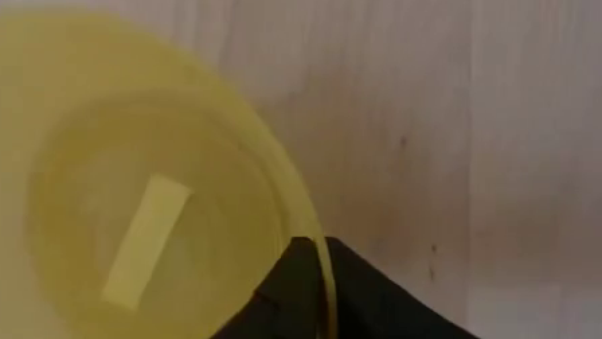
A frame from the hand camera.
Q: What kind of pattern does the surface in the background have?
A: Wood grain with a few dark spots
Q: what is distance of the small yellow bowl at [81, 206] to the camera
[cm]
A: Roughly 12.3 centimetres
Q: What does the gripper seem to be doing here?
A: It seems to be grasping a yellow bowl by its rim, perhaps to pick it up or move it.
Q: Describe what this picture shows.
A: A blurry view from above shows a yellow bowl with a pale yellow rectangular shape in it, on a light wood-like surface, with dark gripper fingers at its rim.
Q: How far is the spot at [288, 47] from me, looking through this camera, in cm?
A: Roughly 12.1 centimetres
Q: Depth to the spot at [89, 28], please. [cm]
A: Roughly 11.3 centimetres
